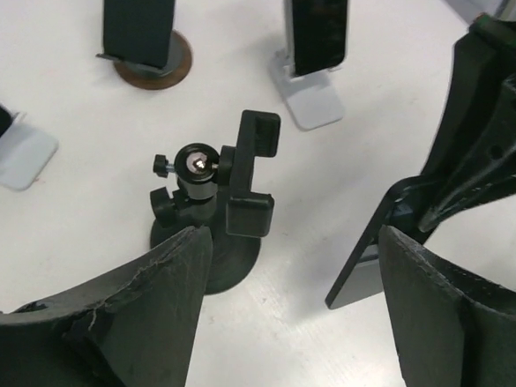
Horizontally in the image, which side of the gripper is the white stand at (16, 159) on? Left.
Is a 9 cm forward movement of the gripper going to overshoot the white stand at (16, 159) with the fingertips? No.
